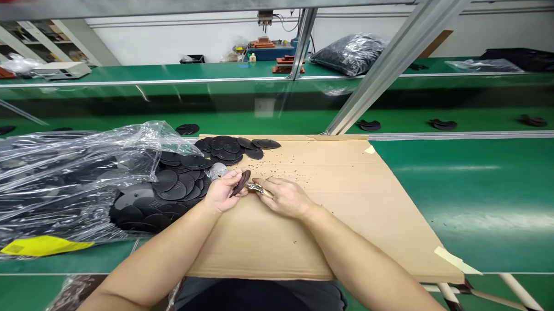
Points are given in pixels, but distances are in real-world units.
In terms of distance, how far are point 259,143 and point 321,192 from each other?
9.78 inches

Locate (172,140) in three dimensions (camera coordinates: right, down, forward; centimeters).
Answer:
(-28.8, -5.5, 34.8)

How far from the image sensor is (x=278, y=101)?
56.23 inches

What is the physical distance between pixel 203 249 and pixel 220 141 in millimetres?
341

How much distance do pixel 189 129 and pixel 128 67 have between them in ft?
8.19

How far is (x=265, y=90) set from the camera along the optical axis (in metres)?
1.63

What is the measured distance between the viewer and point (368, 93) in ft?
1.15

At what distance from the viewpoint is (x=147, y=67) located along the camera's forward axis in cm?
163.2

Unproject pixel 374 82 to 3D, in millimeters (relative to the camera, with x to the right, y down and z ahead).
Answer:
(191, -196, 328)

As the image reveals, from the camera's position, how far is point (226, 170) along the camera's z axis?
375mm

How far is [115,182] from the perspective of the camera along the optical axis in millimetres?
226

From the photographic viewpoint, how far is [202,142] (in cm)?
41.8

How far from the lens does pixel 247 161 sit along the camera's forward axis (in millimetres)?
418

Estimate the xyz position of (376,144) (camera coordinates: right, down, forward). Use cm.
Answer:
(30.8, -5.0, 53.3)

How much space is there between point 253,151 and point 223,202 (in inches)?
8.50

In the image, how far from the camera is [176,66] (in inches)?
65.87
